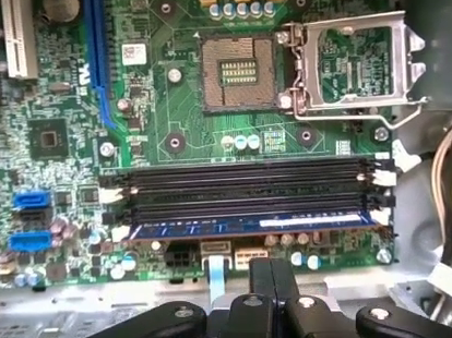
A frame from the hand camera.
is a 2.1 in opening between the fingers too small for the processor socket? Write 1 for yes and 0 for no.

0

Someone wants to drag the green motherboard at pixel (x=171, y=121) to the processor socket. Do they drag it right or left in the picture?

right

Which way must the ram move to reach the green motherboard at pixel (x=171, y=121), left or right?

left

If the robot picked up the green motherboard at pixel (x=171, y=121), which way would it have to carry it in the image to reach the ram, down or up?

down

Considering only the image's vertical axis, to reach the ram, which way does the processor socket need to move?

down

